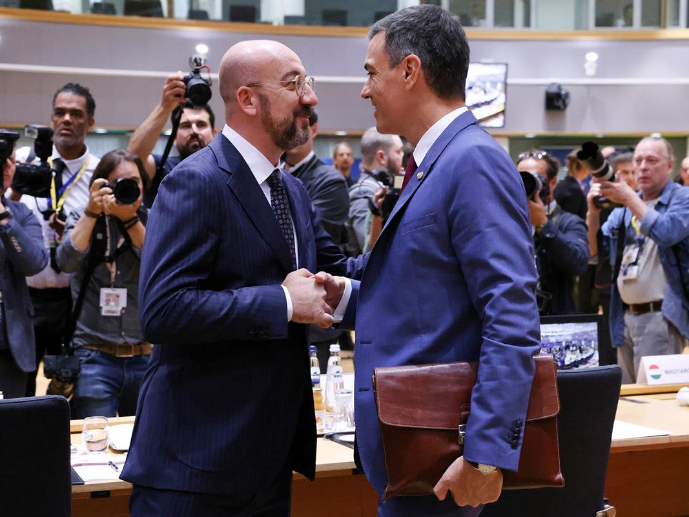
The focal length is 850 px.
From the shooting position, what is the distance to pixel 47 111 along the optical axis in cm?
1037

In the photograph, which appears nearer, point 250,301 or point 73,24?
point 250,301

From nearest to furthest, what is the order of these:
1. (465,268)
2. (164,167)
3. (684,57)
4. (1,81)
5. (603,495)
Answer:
(465,268)
(603,495)
(164,167)
(1,81)
(684,57)

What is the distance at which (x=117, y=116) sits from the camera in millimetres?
10763

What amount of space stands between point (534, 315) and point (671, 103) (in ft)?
38.9

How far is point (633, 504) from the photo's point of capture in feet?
10.4

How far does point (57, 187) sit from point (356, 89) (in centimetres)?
795

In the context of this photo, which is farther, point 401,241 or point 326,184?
point 326,184

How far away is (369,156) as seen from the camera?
570 cm

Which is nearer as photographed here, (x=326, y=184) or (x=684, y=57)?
(x=326, y=184)

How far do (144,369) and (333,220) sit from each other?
4.26ft

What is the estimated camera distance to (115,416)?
3381mm

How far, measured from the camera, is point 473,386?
166 centimetres

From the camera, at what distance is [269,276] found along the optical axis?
195cm

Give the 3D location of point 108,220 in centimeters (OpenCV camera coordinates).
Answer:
(-98, -16, 353)

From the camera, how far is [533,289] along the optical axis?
1.69m

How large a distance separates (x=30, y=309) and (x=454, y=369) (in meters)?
2.36

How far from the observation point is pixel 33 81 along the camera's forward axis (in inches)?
405

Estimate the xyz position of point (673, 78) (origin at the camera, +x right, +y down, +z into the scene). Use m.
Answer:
(4.76, -2.60, 12.36)

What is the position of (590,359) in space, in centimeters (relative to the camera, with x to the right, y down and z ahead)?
(96, 39, 334)

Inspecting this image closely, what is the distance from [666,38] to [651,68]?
47 centimetres

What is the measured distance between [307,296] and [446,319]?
0.34m

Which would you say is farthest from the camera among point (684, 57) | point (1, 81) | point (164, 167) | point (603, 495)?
point (684, 57)
